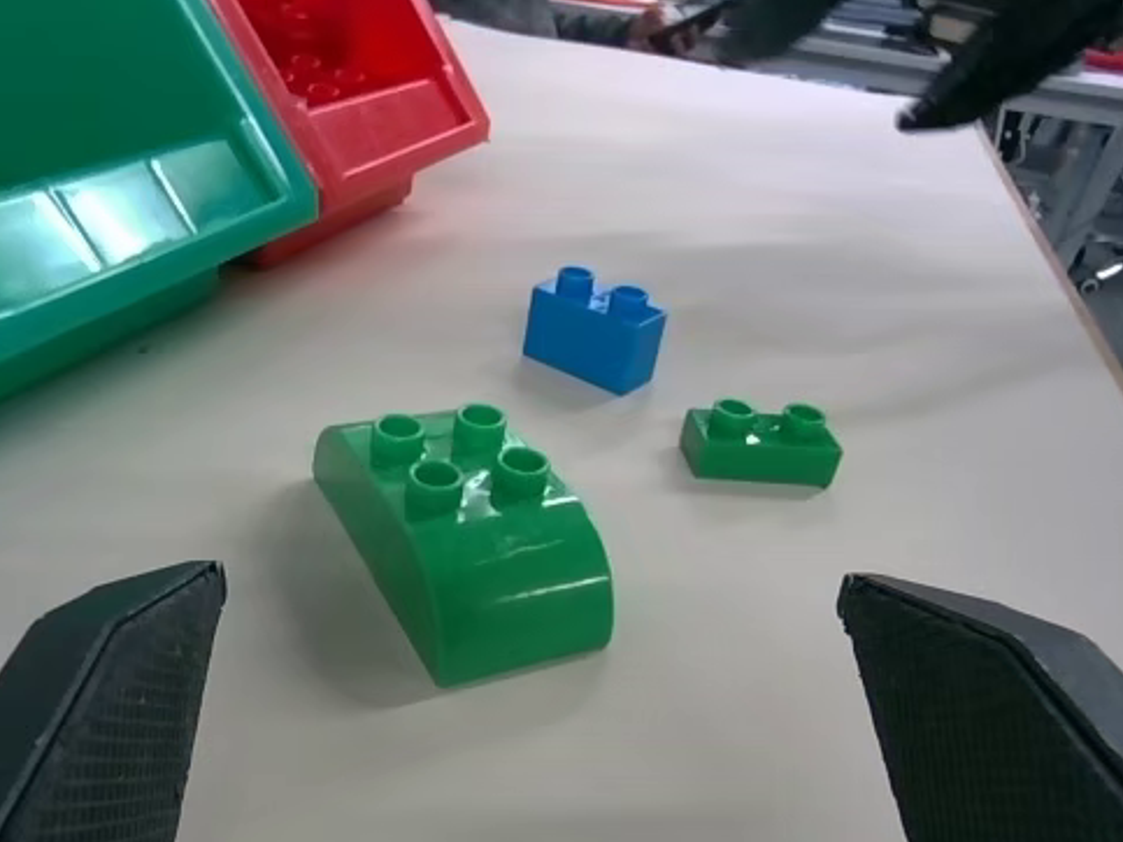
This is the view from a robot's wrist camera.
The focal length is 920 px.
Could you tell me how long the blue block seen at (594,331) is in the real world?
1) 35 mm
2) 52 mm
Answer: 1
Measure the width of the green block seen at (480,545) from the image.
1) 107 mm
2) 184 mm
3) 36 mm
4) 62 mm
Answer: 3
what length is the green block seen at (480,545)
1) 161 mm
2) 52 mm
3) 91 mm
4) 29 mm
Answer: 2
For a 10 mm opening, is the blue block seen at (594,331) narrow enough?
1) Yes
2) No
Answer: 2
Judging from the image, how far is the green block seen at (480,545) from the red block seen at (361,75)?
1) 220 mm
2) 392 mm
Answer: 1
